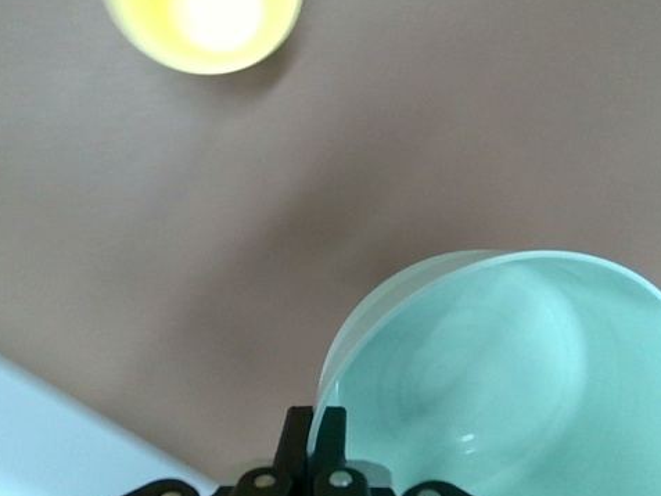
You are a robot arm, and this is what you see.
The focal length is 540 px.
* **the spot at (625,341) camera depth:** 19.3 centimeters
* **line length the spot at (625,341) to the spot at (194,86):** 25.1 centimeters
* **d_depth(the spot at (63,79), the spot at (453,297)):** 9.1 centimeters
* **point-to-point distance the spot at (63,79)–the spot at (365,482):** 27.3 centimeters
